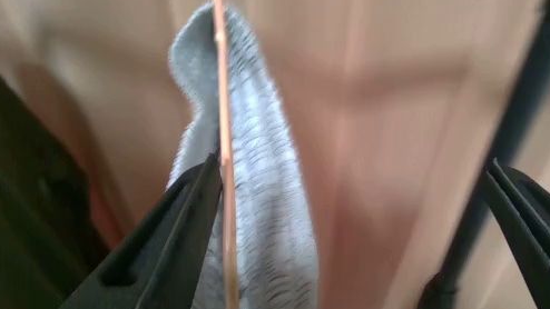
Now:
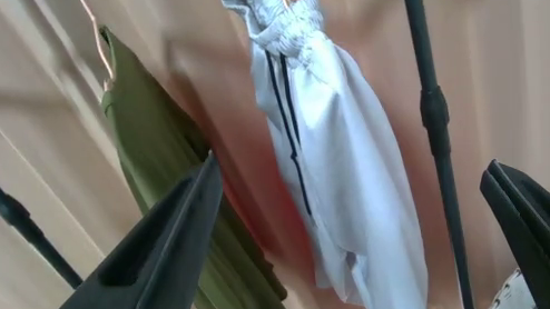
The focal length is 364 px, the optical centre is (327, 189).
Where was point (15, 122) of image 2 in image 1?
out of view
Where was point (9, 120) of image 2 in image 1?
out of view
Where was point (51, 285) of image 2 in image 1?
out of view
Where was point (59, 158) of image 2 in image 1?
out of view
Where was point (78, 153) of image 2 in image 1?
out of view
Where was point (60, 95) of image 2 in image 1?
out of view
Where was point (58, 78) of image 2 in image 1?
out of view
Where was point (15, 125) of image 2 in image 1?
out of view
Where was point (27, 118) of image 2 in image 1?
out of view
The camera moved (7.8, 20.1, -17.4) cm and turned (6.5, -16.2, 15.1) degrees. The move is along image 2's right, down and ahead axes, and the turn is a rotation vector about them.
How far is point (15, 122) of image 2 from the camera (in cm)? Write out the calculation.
In image 1: out of view, so can't triangulate
Estimated depth ≈ 64.3 cm
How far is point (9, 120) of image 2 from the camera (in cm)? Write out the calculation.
In image 1: out of view, so can't triangulate
Estimated depth ≈ 64.1 cm
